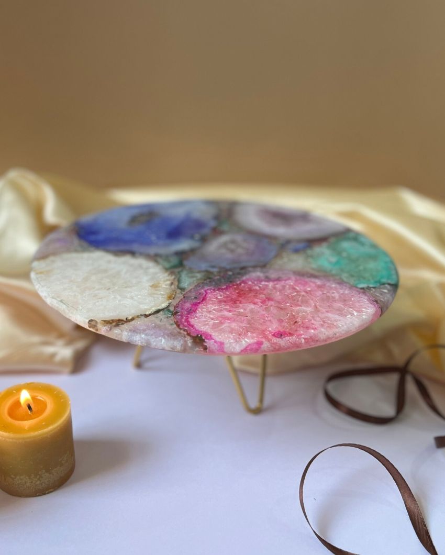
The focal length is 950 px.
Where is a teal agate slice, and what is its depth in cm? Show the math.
Location: (353, 260)
Endpoints: (306, 250), (397, 272)
Apparent size = √((397 − 306)² + (272 − 250)²) = 94 px
True size ≈ 7.4 cm
Depth = focal length × true size / apparent size = 950 × 7.4 / 94 = 74.8 cm
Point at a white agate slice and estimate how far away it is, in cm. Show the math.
Location: (103, 286)
Endpoints: (33, 282), (174, 292)
Apparent size = √((174 − 33)² + (292 − 282)²) = 141 px
True size ≈ 10.3 cm
Depth = focal length × true size / apparent size = 950 × 10.3 / 141 = 69.4 cm
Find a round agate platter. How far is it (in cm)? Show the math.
Location: (214, 278)
Endpoints: (34, 269), (395, 284)
Apparent size = √((395 − 34)² + (284 − 269)²) = 361 px
True size ≈ 27.1 cm
Depth = focal length × true size / apparent size = 950 × 27.1 / 361 = 71.3 cm
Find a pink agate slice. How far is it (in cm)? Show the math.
Location: (273, 312)
Endpoints: (175, 315), (379, 308)
Apparent size = √((379 − 175)² + (315 − 308)²) = 204 px
True size ≈ 14.3 cm
Depth = focal length × true size / apparent size = 950 × 14.3 / 204 = 66.6 cm
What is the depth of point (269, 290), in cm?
69.0
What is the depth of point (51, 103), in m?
1.026
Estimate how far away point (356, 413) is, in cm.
76.5
